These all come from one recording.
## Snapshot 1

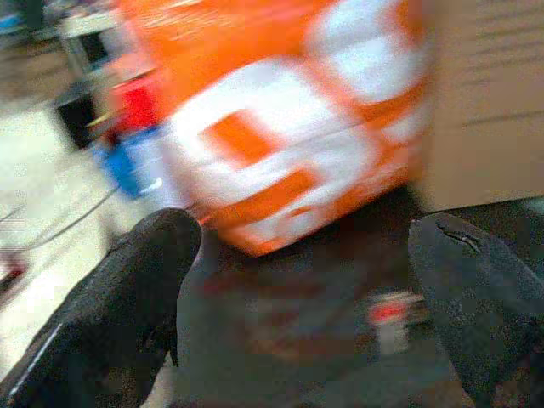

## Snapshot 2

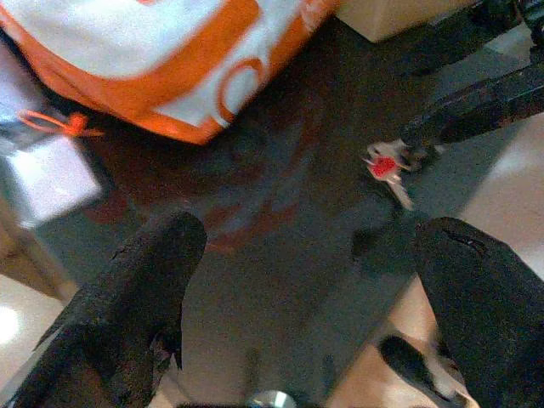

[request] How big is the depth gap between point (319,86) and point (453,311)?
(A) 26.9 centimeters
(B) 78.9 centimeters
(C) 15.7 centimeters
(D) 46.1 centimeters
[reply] (A)
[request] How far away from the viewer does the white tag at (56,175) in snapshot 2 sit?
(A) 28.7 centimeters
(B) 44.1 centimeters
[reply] (A)
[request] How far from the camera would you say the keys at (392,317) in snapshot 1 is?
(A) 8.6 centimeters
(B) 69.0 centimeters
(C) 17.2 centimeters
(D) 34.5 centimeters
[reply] (D)
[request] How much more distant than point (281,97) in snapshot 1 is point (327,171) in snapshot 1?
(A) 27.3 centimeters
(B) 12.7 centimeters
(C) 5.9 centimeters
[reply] (C)
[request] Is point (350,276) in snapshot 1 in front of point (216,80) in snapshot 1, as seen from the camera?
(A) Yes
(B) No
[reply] (B)
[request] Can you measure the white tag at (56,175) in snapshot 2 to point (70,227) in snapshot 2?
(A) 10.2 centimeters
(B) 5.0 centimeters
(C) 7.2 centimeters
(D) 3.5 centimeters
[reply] (B)
